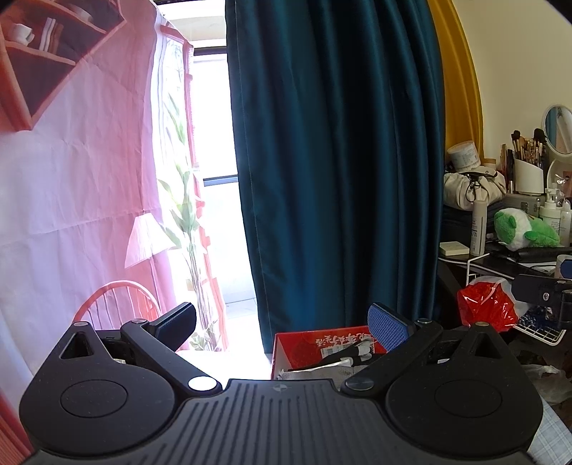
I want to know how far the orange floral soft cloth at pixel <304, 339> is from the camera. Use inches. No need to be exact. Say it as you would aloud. No orange floral soft cloth in this image
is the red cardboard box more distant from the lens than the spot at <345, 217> No
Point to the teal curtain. <336, 161>
